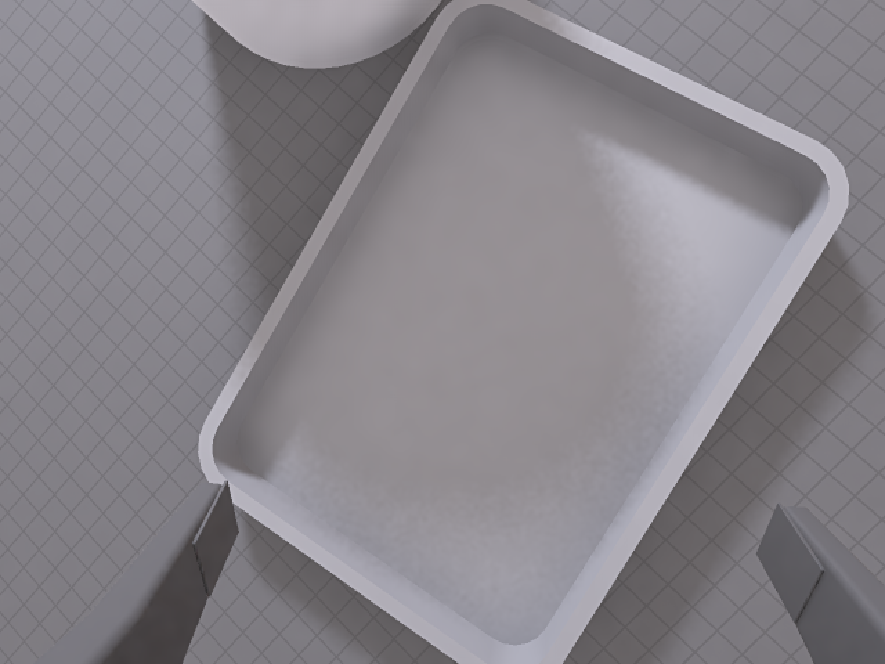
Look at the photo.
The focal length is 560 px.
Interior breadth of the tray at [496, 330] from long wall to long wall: 156mm
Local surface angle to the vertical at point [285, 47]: 4°
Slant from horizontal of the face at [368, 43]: 86°
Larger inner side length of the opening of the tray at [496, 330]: 220mm
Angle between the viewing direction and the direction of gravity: 9°
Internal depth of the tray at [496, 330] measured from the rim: 20mm
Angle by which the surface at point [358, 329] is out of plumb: 90°
